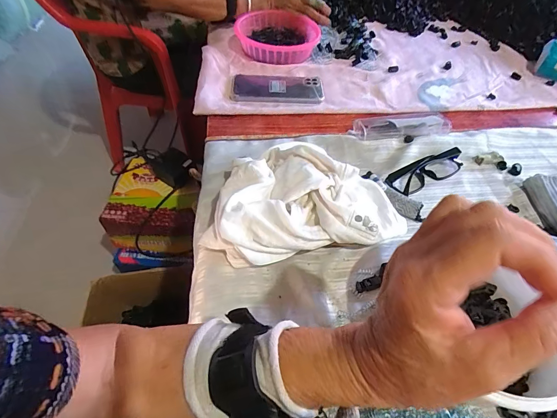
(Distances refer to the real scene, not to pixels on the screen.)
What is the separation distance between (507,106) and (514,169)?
203 mm

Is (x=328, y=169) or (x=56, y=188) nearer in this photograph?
(x=328, y=169)

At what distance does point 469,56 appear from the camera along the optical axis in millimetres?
775

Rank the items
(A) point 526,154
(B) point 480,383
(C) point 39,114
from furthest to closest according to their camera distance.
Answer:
(C) point 39,114 → (A) point 526,154 → (B) point 480,383

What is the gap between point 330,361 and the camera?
0.605ft

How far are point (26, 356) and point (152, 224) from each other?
1.981 ft

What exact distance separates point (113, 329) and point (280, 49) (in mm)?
622

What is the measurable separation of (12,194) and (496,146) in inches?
63.02

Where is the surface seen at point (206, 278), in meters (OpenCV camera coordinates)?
(-0.077, 0.075, 0.357)

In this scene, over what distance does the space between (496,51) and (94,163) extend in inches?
55.20

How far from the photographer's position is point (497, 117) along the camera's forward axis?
0.60 metres

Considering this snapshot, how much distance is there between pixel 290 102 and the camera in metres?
0.61

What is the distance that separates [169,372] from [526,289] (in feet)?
1.20

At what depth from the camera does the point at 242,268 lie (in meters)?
0.36

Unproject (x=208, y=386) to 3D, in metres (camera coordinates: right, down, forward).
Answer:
(-0.043, 0.110, 0.204)

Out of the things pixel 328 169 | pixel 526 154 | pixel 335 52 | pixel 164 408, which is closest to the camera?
pixel 164 408

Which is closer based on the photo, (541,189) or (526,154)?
(541,189)

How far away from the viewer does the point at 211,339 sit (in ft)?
0.73

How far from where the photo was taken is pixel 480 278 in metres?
0.13

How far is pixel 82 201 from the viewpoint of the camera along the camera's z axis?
4.425 ft

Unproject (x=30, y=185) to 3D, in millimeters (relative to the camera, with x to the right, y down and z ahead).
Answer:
(-944, -90, 1303)

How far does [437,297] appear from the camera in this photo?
0.14 m

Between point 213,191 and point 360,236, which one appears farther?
point 213,191
